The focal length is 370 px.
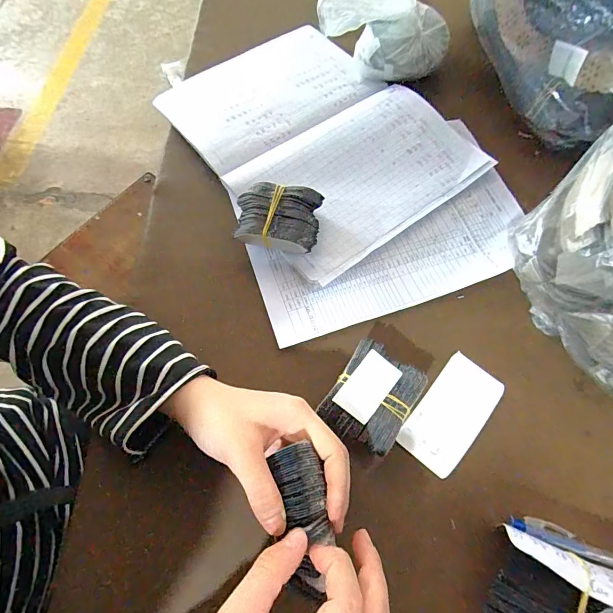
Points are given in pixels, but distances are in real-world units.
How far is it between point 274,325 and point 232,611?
0.21 m

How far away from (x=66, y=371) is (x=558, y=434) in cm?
41.3

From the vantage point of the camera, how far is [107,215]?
68.0 cm

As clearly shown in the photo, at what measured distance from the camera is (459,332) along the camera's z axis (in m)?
0.35

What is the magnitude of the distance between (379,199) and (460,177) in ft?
0.31

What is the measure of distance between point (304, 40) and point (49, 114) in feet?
4.40

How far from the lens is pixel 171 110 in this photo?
45.5 cm

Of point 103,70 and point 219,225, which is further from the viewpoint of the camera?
point 103,70

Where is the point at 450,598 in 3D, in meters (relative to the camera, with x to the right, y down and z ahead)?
(0.103, 0.209, 0.266)

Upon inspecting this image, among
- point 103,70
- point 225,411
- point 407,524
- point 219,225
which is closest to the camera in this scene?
point 225,411

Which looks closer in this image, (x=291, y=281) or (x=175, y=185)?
(x=291, y=281)

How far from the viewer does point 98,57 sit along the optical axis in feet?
4.92

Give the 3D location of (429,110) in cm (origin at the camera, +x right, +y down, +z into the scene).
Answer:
(14.5, -23.1, 43.8)

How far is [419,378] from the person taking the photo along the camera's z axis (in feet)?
0.99

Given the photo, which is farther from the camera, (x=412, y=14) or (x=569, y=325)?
(x=412, y=14)

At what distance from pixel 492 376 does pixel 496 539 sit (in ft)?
0.41

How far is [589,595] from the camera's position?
0.768 feet

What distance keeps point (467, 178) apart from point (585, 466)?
0.972ft

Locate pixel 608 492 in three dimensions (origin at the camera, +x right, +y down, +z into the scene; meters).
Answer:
(0.244, 0.150, 0.300)

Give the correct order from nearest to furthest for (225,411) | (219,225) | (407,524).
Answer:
1. (225,411)
2. (407,524)
3. (219,225)

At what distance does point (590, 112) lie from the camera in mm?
366

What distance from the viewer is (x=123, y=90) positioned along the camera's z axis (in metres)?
1.43

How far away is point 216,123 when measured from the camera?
44.0 cm
